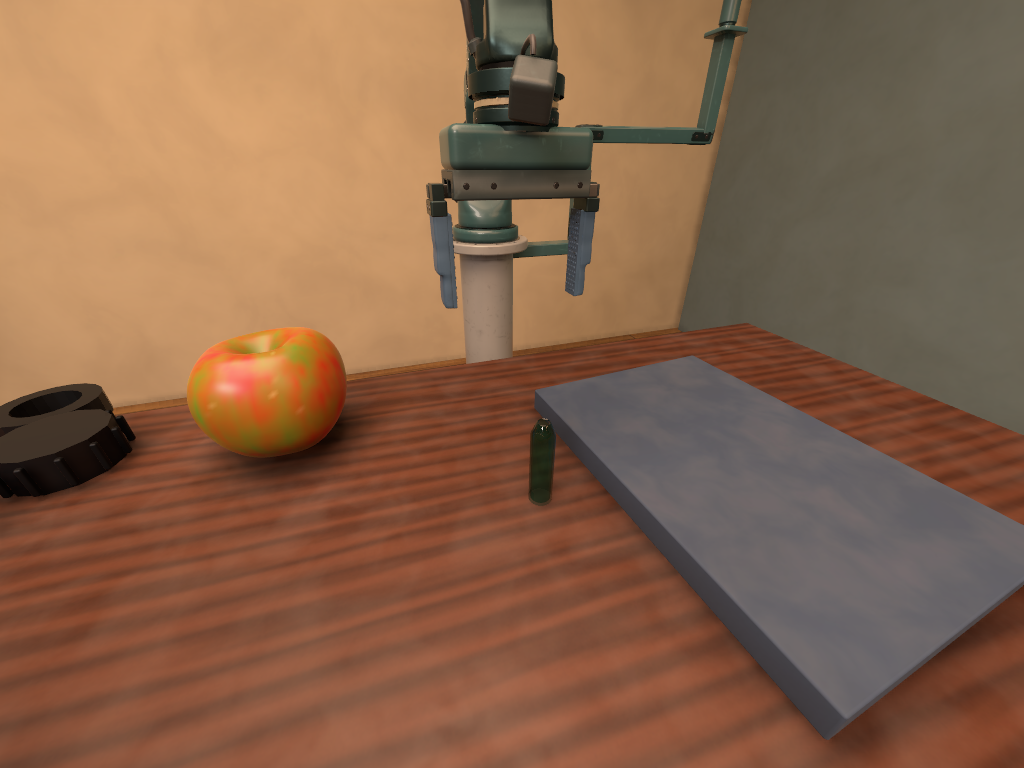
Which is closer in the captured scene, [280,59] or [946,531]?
[946,531]

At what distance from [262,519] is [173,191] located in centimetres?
198.1

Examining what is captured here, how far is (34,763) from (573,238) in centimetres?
47.1

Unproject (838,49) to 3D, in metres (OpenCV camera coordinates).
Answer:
(1.405, -1.439, 1.668)

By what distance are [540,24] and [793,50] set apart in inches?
96.84

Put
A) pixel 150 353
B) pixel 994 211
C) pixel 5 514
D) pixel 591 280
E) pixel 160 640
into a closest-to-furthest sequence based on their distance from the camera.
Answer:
pixel 160 640
pixel 5 514
pixel 994 211
pixel 150 353
pixel 591 280

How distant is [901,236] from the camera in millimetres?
1569

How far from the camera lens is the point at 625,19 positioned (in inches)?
73.35

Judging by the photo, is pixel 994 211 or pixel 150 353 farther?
pixel 150 353

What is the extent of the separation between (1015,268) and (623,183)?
160.1cm

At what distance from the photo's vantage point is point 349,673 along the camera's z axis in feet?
0.780

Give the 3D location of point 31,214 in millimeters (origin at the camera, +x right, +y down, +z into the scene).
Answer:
(-1880, -663, 1518)

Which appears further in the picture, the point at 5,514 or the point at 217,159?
the point at 217,159

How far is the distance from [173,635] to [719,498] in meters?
0.411

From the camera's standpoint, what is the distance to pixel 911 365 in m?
1.604

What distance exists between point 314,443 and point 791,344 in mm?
756

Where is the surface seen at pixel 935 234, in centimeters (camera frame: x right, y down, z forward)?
(160.9, -56.8, 147.4)

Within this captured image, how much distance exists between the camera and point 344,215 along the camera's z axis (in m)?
1.861

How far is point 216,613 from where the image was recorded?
10.61 inches

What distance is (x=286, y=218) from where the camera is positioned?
5.879 feet

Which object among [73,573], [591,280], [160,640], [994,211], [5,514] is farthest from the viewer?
[591,280]

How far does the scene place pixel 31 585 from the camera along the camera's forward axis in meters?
0.287

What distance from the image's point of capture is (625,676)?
0.776ft
